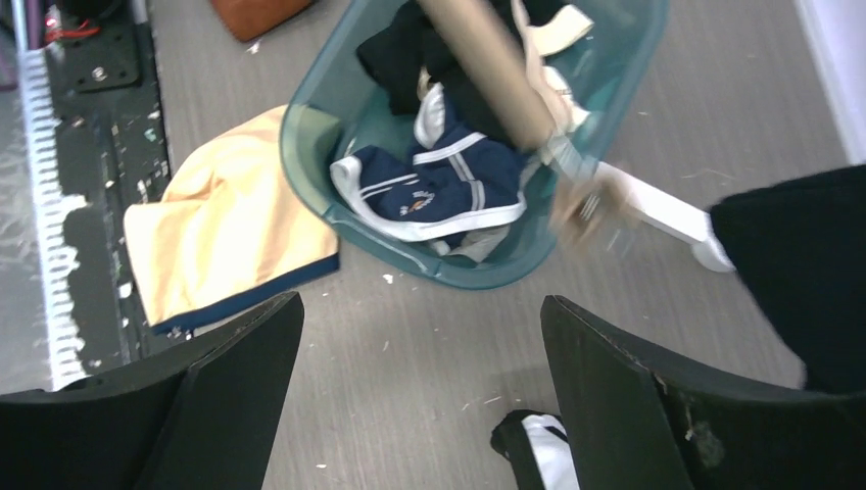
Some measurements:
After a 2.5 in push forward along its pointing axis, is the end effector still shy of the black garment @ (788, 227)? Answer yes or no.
no
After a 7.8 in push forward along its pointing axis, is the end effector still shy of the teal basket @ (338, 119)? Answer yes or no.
yes
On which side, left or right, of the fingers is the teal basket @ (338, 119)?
left
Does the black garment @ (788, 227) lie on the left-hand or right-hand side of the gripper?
right
